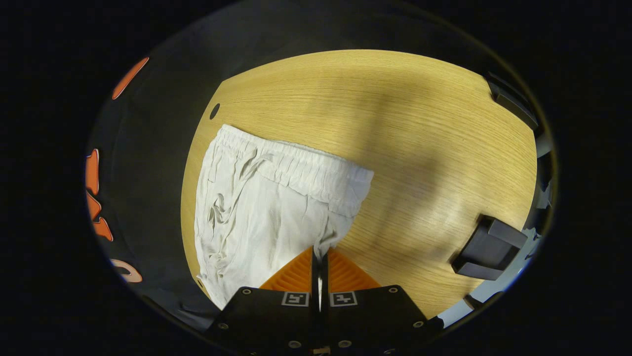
> Distance of the wooden tabletop at <405, 128> from the lens, in metres? Reply in plain English.
In this image, the depth of the wooden tabletop at <405, 128> is roughly 0.121 m.
> Please tell me the depth of the white trousers at <256, 207> as seen from the camera. Use metres. Reply in plain English.
The depth of the white trousers at <256, 207> is 0.188 m.
> Along the viewing direction, how far away is point <296, 234>, in metres? Reply in plain English.
From where the picture was taken, point <296, 234> is about 0.156 m away.
> Distance of the gathered elastic waist at <296, 165> from the lens, in metres? Reply in plain English.
The scene depth at the gathered elastic waist at <296, 165> is 0.168 m.
> How far from the camera would you say point <216, 170> is, in metres? Reply in plain English.
The photo places point <216, 170> at a depth of 0.259 m.
> Is point <427, 278> at less than 0.19 m from the camera? Write 1 for yes and 0 for no.
1
